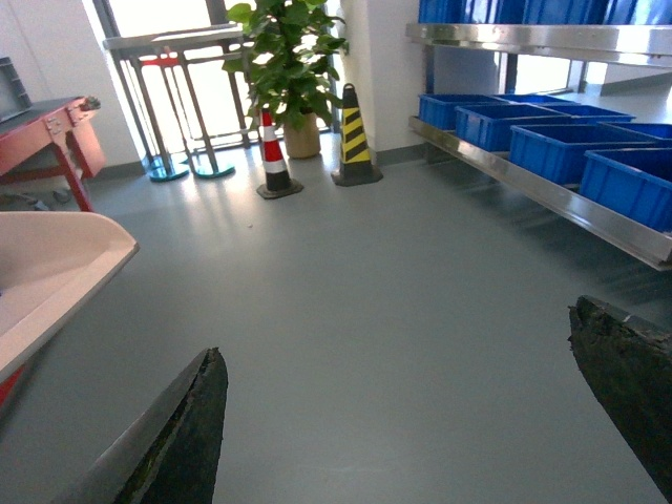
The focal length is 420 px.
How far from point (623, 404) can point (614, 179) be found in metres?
1.697

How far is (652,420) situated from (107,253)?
0.302 meters

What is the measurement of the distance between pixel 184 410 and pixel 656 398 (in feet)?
0.281

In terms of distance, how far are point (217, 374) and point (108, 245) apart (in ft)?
0.832

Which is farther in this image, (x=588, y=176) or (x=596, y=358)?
(x=588, y=176)

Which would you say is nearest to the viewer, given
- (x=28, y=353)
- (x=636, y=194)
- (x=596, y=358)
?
(x=596, y=358)

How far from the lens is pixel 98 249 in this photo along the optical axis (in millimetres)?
296

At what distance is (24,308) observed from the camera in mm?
265

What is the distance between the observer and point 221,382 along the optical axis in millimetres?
100

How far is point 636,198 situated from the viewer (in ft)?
4.630

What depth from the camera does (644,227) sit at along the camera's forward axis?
1.366 m

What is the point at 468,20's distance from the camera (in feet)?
6.804

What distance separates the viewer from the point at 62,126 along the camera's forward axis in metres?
1.862

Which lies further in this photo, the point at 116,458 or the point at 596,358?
the point at 596,358

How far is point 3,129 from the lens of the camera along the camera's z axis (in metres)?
1.507

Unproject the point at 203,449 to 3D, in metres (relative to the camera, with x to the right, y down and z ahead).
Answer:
(-0.028, 0.037, 0.082)

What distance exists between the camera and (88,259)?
296 millimetres

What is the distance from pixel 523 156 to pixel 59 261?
1.983 metres

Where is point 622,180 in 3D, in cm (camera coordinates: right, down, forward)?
(96.8, -28.2, 145.7)

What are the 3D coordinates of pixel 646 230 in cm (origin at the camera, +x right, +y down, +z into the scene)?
(98.2, -9.9, 136.0)

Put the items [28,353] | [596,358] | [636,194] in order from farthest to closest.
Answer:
1. [636,194]
2. [28,353]
3. [596,358]

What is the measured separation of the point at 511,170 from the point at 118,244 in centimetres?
194.6

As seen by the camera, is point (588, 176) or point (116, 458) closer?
point (116, 458)
